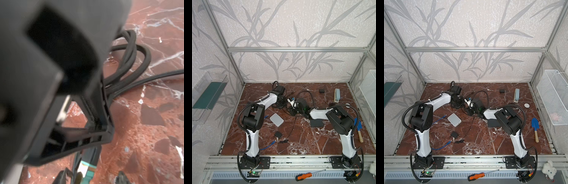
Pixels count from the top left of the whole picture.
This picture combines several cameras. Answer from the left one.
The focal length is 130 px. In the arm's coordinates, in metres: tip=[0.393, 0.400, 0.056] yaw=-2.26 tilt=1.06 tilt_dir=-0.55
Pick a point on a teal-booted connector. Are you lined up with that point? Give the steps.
Teal-booted connector: at (83, 177)
Spot straight below the gripper: (88, 176)
Offset right in the picture ≈ -0.003 m
Offset up in the picture ≈ -0.001 m
Picture right, in the arm's axes = (cos(yaw), sin(yaw)) = (cos(-2.26), sin(-2.26)) = (-0.636, -0.772)
Picture up, in the arm's axes = (-sin(yaw), cos(yaw)) = (0.772, -0.636)
Move = offset right × picture right + offset up × picture up = -0.003 × (-0.636, -0.772) + (-0.001) × (0.772, -0.636) = (0.001, 0.003) m
Goal = tip + move = (0.393, 0.400) + (0.001, 0.003) = (0.394, 0.403) m
Length of the move = √(0.001² + 0.003²) = 0.003 m
Lined up (within 0.02 m)? 0.003 < 0.02, so yes
